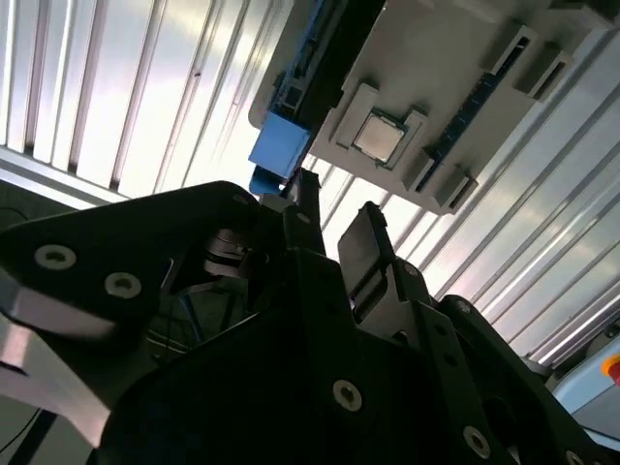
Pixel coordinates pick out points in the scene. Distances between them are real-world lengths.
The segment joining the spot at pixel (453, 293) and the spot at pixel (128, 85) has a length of 38.4 cm.
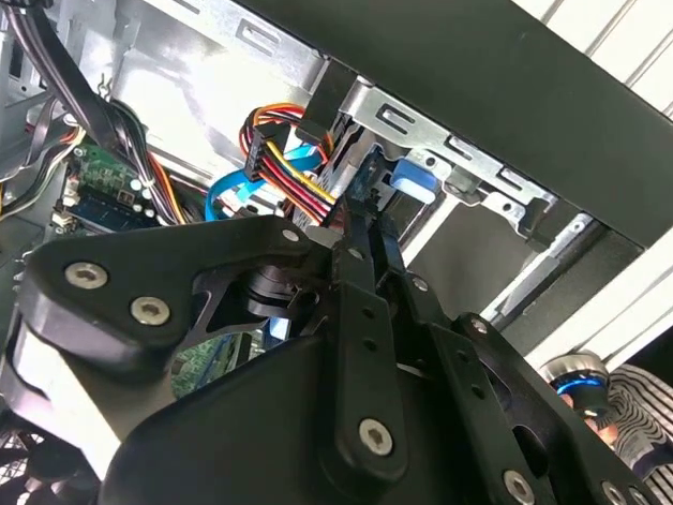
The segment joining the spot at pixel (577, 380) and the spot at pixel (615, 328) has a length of 6.2 cm.
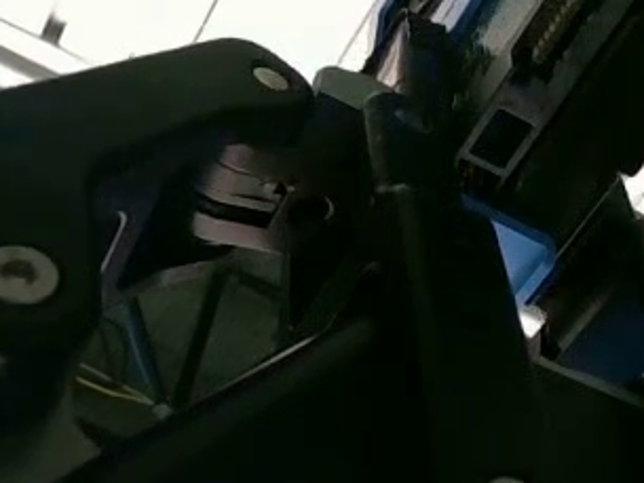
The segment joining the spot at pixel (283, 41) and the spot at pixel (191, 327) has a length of 119.4 cm.
